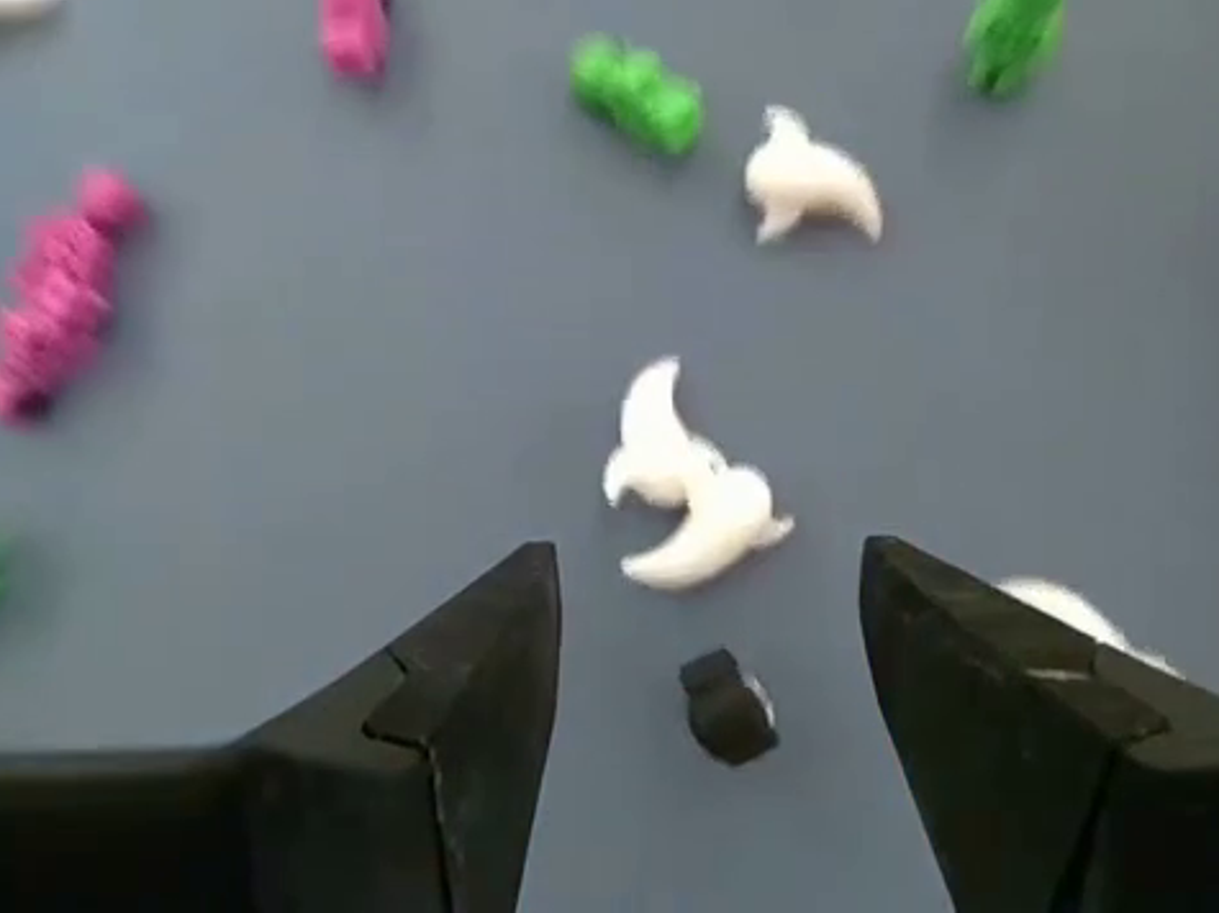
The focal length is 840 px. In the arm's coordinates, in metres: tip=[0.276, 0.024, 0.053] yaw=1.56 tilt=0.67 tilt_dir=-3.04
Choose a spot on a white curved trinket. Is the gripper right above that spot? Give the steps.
White curved trinket: at (804, 178)
Spot straight below the gripper: (706, 637)
Error right in the picture ≈ 0.023 m
Error up in the picture ≈ 0.094 m
Picture right, in the arm's axes = (cos(yaw), sin(yaw)) = (cos(1.56), sin(1.56)) = (0.011, 1.000)
Picture up, in the arm's axes = (-sin(yaw), cos(yaw)) = (-1.000, 0.011)
Move = error right · picture right + error up · picture up = 0.023 · (0.011, 1.000) + 0.094 · (-1.000, 0.011) = (-0.094, 0.024) m
Target = tip + move = (0.276, 0.024) + (-0.094, 0.024) = (0.182, 0.048) m
Distance to move = √((-0.094)² + 0.024²) = 0.097 m
Lined up (within 0.02 m)? 0.097 ≥ 0.02, so no
